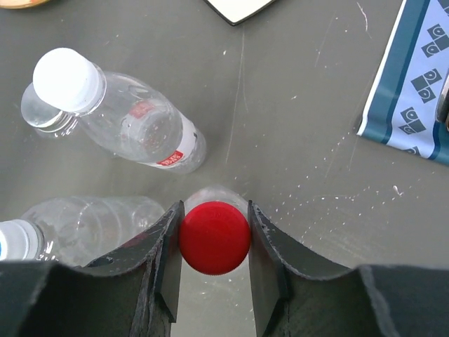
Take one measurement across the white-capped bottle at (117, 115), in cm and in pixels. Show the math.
Actual span ≈ 5.4 cm
Edge pixels: (101, 145), (137, 80)
Span in the image = √((137 − 101)² + (145 − 80)²) = 74 px
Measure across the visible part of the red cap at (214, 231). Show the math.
Actual span ≈ 3.1 cm
Edge pixels: (214, 201), (214, 274)
Span in the image = 274 − 201 = 73 px
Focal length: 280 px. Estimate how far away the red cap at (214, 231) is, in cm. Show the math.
Depth = focal length × actual span ÷ span in the image = 280 × 3.1 ÷ 73 = 11.9 cm
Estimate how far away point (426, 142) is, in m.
0.295
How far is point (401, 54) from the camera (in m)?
0.325
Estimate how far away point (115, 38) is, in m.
0.406
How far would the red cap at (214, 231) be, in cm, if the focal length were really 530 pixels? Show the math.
Depth = focal length × actual span ÷ span in the image = 530 × 3.1 ÷ 73 = 22.5 cm
